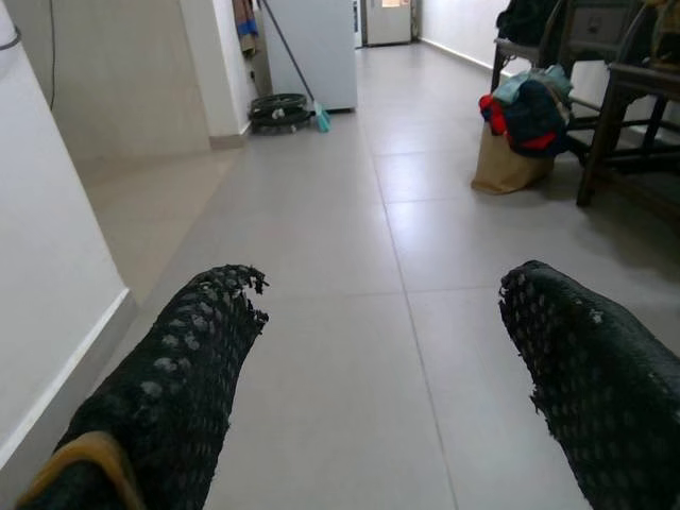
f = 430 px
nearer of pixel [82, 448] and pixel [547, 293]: pixel [82, 448]
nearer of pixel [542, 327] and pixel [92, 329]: pixel [542, 327]
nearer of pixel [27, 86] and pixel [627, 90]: pixel [27, 86]
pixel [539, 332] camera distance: 8.4cm
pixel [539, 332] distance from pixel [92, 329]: 101.9cm
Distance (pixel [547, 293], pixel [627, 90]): 143.2cm
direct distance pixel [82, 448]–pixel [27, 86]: 95.9cm
